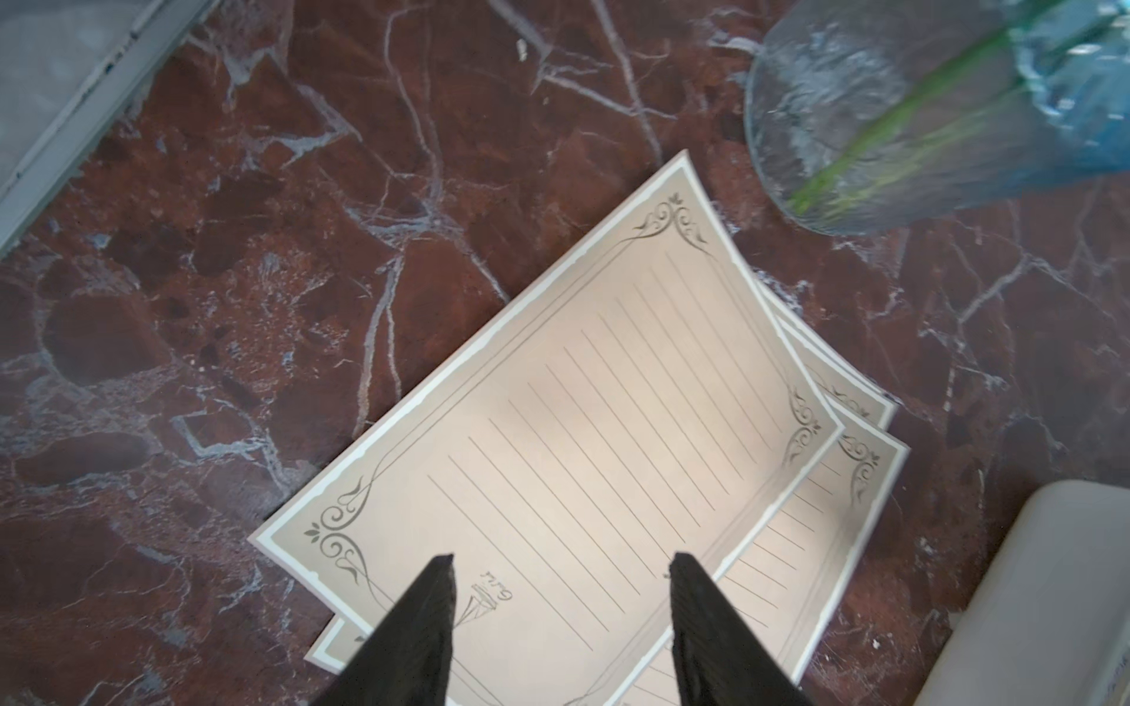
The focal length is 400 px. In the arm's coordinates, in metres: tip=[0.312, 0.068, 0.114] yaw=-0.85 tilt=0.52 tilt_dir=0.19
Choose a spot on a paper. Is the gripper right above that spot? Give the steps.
Paper: pixel (618, 430)
Going straight down, the gripper lands at: (505, 458)
Gap right in the picture ~ 0.058 m
Gap up in the picture ~ 0.009 m
Picture right, in the arm's axes = (cos(yaw), sin(yaw)) = (cos(-0.85), sin(-0.85)) = (0.660, -0.751)
Picture up, in the arm's axes = (-sin(yaw), cos(yaw)) = (0.751, 0.660)
Move = gap right * picture right + gap up * picture up = 0.058 * (0.660, -0.751) + 0.009 * (0.751, 0.660) = (0.045, -0.038) m
Goal = tip + move = (0.312, 0.068) + (0.045, -0.038) = (0.357, 0.030) m
Length of the move = sqrt(0.045**2 + (-0.038)**2) = 0.059 m
Lined up (within 0.02 m)? 0.059 >= 0.02, so no
